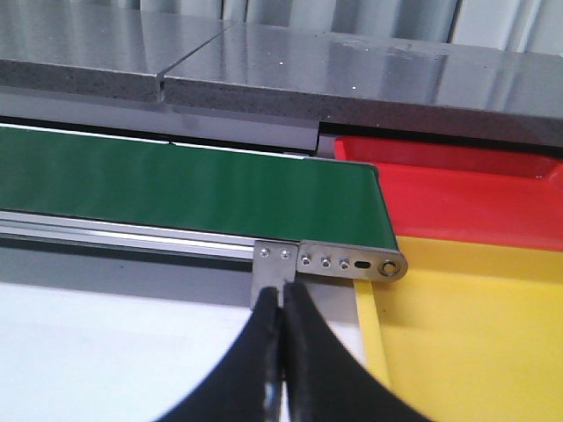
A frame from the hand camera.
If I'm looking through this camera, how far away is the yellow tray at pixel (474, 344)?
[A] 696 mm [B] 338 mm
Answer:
[B] 338 mm
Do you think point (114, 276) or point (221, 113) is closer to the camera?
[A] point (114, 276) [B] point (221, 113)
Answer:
[A] point (114, 276)
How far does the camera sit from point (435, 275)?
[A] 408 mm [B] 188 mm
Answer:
[A] 408 mm
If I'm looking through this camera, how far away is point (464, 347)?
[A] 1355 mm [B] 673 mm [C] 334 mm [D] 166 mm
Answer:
[C] 334 mm
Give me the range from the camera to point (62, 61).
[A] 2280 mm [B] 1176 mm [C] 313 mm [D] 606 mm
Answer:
[D] 606 mm
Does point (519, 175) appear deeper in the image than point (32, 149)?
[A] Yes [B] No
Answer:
[A] Yes
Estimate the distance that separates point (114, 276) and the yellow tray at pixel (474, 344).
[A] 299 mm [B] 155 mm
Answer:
[A] 299 mm
